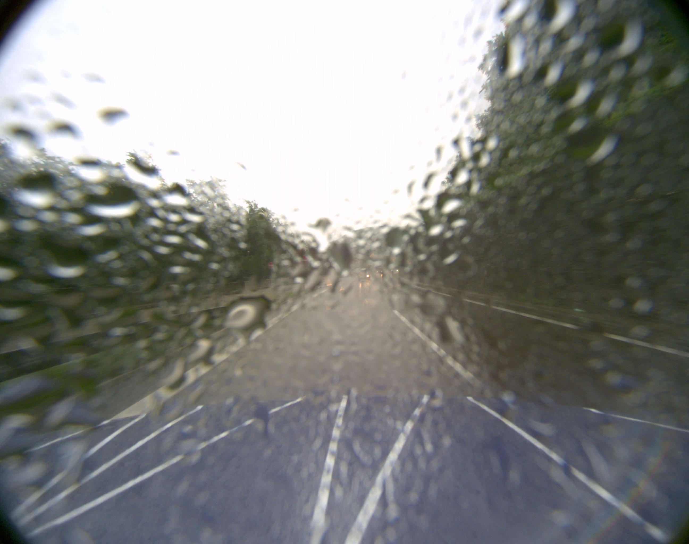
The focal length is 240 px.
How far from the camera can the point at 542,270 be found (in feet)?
31.0

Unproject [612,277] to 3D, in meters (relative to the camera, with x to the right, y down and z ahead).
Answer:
(7.51, 0.08, 6.82)

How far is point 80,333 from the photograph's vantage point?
785cm

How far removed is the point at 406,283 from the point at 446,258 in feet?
28.5

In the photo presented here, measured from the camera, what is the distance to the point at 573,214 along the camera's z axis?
340 inches

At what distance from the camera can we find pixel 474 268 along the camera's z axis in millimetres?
14815

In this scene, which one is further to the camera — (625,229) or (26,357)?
(625,229)

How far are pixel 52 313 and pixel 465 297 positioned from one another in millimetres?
18360

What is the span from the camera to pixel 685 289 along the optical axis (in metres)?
5.27

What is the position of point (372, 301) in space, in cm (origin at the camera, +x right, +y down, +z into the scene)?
(142, 142, 1287)

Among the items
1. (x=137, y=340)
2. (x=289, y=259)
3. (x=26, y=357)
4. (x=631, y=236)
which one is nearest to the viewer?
(x=137, y=340)

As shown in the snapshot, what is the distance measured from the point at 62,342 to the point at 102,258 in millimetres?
12069

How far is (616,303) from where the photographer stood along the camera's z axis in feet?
21.4

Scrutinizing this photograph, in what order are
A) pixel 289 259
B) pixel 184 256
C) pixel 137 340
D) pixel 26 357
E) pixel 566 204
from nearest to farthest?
pixel 137 340
pixel 26 357
pixel 566 204
pixel 184 256
pixel 289 259

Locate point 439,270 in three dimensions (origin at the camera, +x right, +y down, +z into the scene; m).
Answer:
(8.39, -0.36, 21.64)

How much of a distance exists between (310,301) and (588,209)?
1203 centimetres

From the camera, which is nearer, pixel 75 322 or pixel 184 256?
pixel 75 322

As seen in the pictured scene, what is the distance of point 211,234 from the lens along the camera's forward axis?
123 feet

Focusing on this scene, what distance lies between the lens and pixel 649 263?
5.99m

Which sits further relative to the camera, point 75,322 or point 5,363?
point 75,322

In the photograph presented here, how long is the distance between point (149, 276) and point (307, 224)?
1644 cm

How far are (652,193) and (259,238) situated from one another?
42065mm

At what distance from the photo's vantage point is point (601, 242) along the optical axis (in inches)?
289
